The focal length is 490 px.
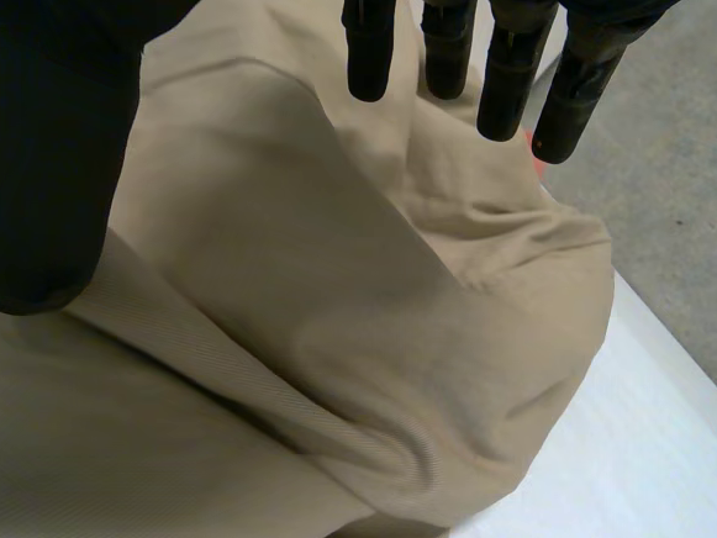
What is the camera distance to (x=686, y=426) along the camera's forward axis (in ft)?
1.35

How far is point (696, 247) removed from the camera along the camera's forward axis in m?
0.63

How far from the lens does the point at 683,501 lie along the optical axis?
310mm

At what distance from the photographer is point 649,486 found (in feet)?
0.97

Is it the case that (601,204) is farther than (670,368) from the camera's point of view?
Yes

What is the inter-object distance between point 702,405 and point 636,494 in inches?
10.79

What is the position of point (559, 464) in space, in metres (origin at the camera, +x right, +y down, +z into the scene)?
(0.106, 0.103, 0.256)

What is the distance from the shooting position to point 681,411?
1.425 ft

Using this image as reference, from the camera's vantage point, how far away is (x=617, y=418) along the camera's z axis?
338mm

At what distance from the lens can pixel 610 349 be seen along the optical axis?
43.1 cm

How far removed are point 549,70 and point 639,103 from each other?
0.580ft

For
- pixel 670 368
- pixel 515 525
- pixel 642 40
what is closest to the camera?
pixel 515 525

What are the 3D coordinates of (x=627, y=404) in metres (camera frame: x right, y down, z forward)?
(0.203, 0.102, 0.367)

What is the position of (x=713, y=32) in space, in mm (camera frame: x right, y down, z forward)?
(482, -321, 665)

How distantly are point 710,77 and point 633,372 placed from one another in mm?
477

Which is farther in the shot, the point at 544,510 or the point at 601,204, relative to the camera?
the point at 601,204

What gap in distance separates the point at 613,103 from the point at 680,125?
0.11m

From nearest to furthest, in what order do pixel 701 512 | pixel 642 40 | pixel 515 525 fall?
pixel 515 525
pixel 701 512
pixel 642 40

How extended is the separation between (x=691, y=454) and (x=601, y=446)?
137 millimetres

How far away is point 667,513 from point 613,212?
1.742 ft

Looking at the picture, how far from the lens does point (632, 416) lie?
35.7cm

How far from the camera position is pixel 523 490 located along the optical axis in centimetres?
22.4
